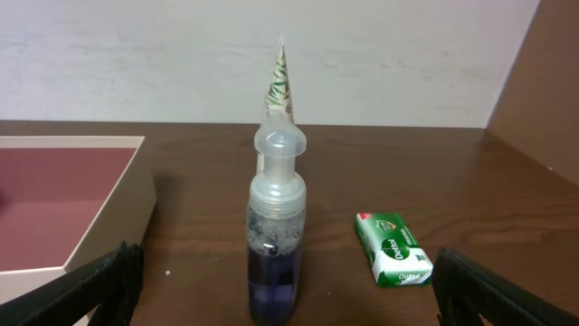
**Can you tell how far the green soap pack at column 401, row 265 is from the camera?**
It's 28.0 centimetres away.

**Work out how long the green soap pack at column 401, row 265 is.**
8.4 centimetres end to end.

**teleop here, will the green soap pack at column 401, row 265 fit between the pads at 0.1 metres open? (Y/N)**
Y.

